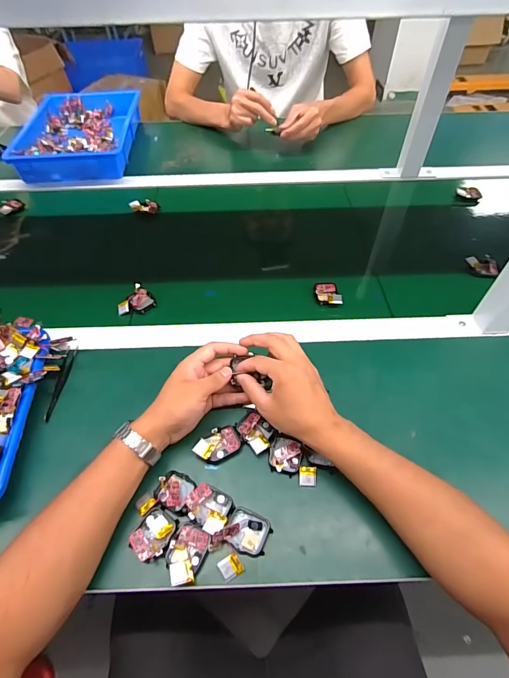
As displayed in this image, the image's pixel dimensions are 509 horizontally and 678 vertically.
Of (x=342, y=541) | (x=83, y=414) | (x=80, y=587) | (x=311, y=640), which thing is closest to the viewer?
(x=80, y=587)

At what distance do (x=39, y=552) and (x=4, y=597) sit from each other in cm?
3.6

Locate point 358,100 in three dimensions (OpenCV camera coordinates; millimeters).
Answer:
(262, -602, 933)

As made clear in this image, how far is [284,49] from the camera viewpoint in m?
0.939

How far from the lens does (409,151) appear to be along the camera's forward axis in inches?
29.78

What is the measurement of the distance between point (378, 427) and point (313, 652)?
0.361 metres

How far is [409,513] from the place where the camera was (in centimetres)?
35.3

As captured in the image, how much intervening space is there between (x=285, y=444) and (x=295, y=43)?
3.299 feet

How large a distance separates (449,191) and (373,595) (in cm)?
74.9

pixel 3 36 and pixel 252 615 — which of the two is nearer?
pixel 252 615

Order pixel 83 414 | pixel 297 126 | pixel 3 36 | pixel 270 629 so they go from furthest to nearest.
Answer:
pixel 3 36 → pixel 297 126 → pixel 270 629 → pixel 83 414

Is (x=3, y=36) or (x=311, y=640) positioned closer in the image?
(x=311, y=640)

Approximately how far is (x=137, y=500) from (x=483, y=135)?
244.6 cm

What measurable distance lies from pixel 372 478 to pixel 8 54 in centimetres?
128.4

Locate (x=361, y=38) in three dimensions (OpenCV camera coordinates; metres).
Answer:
(0.262, -0.733, 0.900)

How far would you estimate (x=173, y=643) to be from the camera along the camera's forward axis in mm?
514

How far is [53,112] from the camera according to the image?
926mm

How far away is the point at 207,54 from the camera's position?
948mm

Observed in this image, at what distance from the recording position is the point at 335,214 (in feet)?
3.472

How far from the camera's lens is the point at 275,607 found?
0.813 metres

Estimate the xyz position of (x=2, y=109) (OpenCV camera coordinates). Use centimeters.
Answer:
(-71.3, -65.1, 104.7)

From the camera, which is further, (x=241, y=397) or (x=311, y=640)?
(x=311, y=640)

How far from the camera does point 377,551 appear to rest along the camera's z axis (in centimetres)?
38.2
